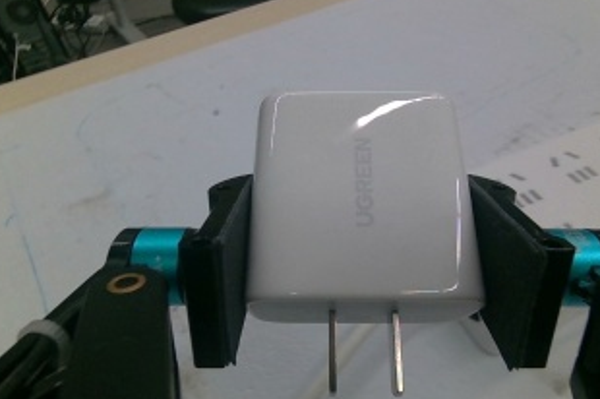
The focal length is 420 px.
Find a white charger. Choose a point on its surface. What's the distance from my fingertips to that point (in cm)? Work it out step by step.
Where the fingertips would meet: at (355, 231), depth ≈ 11.4 cm
White charger: at (366, 254), depth ≈ 8.9 cm
Ahead = object depth - fingertip depth = 8.9 - 11.4 = -2.5 cm
Right of the fingertips ≈ 0.0 cm
Down from the fingertips ≈ 0.3 cm
Total distance = √(ahead² + right² + down²) = √((-2.5)² + 0.0² + 0.3²) = 2.5 cm
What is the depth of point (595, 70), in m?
0.355
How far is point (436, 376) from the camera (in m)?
0.193
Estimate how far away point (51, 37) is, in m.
1.331
